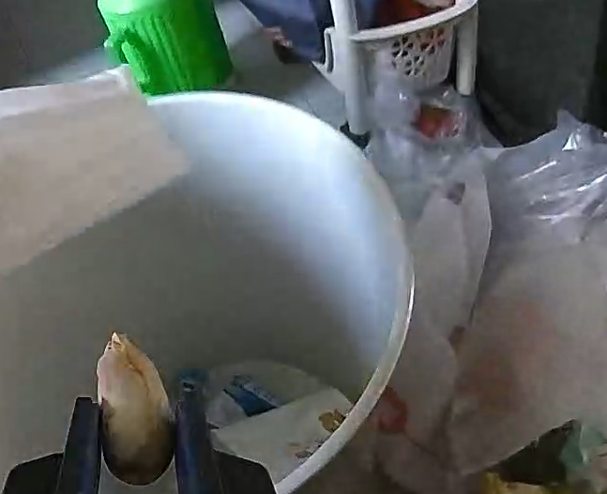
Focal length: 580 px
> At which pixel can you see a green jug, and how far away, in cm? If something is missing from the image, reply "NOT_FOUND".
column 162, row 21, 74.9 cm
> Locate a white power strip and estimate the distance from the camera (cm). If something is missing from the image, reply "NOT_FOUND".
NOT_FOUND
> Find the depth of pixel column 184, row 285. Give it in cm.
About 33.6 cm.
